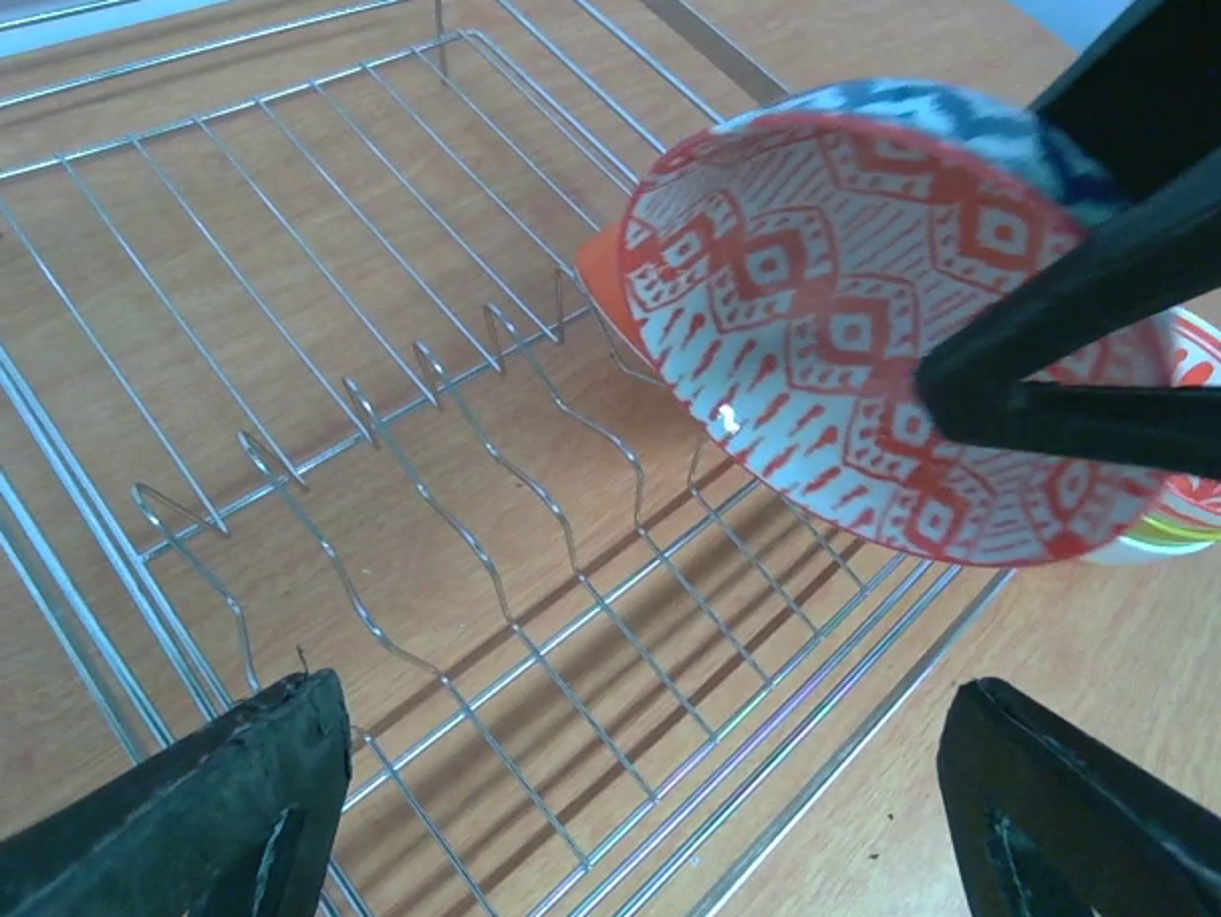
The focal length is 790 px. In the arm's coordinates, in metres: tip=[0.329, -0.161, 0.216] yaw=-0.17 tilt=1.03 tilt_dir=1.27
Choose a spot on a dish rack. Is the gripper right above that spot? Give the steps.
Dish rack: at (337, 428)
Going straight down, the gripper lands at: (517, 859)
Offset right in the image ≈ -0.091 m
Offset up in the image ≈ 0.159 m
Image right, in the arm's axes = (cos(yaw), sin(yaw)) = (cos(-0.17), sin(-0.17)) = (0.986, -0.169)
Image up, in the arm's axes = (-sin(yaw), cos(yaw)) = (0.169, 0.986)
Move = offset right × image right + offset up × image up = -0.091 × (0.986, -0.169) + 0.159 × (0.169, 0.986) = (-0.063, 0.172) m
Target = tip + move = (0.329, -0.161) + (-0.063, 0.172) = (0.266, 0.011) m
Distance to move = √((-0.063)² + 0.172²) = 0.183 m
Lined up (within 0.02 m)? 0.183 ≥ 0.02, so no
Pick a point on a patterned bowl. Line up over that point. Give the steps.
Patterned bowl: at (812, 240)
Going straight down, the gripper lands at: (517, 859)
Offset right in the image ≈ 0.041 m
Offset up in the image ≈ 0.109 m
Image right, in the arm's axes = (cos(yaw), sin(yaw)) = (cos(-0.17), sin(-0.17)) = (0.986, -0.169)
Image up, in the arm's axes = (-sin(yaw), cos(yaw)) = (0.169, 0.986)
Move = offset right × image right + offset up × image up = 0.041 × (0.986, -0.169) + 0.109 × (0.169, 0.986) = (0.059, 0.101) m
Target = tip + move = (0.329, -0.161) + (0.059, 0.101) = (0.388, -0.060) m
Distance to move = √(0.059² + 0.101²) = 0.117 m
Lined up before the move (within 0.02 m)? 0.117 ≥ 0.02, so no
